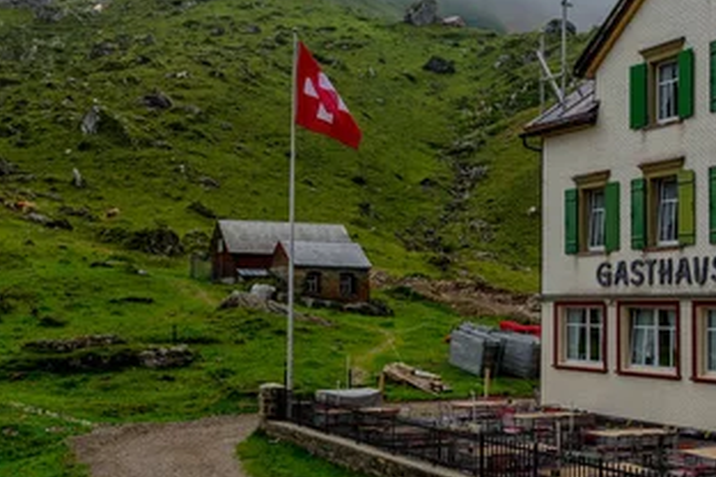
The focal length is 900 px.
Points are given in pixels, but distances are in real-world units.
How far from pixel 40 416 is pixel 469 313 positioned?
3606cm

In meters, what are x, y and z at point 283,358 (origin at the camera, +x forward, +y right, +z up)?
(43.60, -3.55, -5.81)

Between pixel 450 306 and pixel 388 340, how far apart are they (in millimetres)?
14545

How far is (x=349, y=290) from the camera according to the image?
6286 cm

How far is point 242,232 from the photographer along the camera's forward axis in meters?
68.6

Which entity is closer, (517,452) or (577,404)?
(517,452)

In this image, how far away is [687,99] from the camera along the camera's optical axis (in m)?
25.5

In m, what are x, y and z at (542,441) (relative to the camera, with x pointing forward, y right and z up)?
(25.89, 5.38, -5.92)

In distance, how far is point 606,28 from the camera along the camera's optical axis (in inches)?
1104

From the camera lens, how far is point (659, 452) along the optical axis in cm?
2309

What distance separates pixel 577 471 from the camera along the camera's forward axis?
18172 millimetres

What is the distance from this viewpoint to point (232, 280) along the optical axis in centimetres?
6625

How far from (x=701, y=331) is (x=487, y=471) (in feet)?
29.9

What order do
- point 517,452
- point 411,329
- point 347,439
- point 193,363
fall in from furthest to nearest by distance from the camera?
1. point 411,329
2. point 193,363
3. point 347,439
4. point 517,452

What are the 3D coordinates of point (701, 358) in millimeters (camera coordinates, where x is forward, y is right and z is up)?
(24552, 9557, -3359)

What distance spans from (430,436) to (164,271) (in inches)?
1854

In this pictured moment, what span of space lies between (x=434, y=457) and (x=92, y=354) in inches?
925

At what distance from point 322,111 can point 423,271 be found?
4954 centimetres

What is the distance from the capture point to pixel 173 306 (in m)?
54.6

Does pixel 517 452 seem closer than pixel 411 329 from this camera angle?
Yes

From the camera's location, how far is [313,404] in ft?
90.0

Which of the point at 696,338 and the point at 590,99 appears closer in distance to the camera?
the point at 696,338

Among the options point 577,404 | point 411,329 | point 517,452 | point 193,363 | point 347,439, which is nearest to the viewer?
point 517,452
